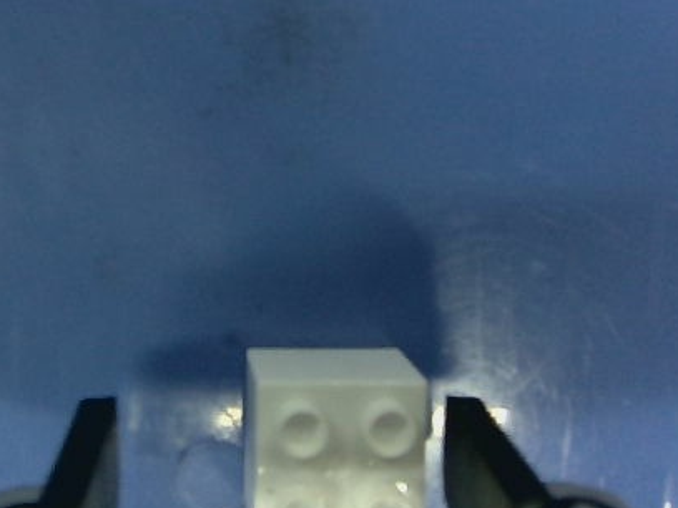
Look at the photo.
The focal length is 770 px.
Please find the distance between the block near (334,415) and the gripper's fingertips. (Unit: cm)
2.3cm
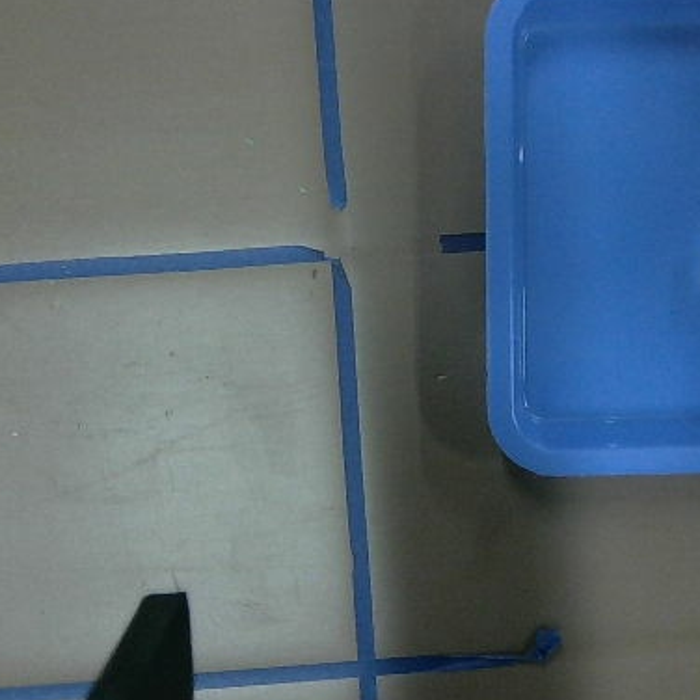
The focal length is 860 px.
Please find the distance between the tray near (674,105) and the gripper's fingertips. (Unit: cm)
38.1cm
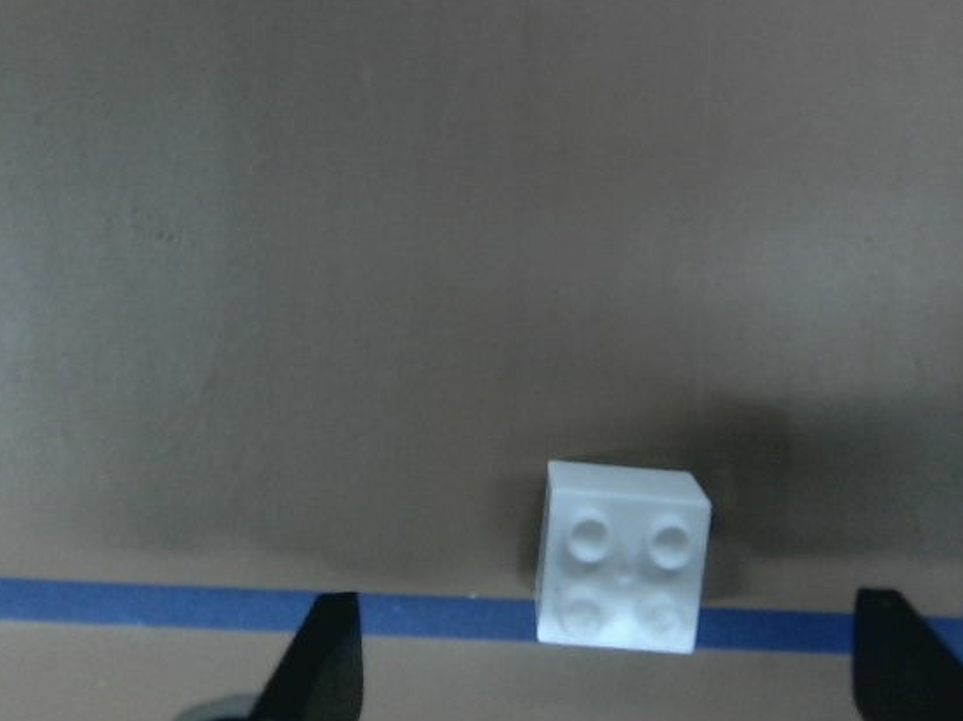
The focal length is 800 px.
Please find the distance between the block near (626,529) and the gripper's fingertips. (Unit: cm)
1.7cm
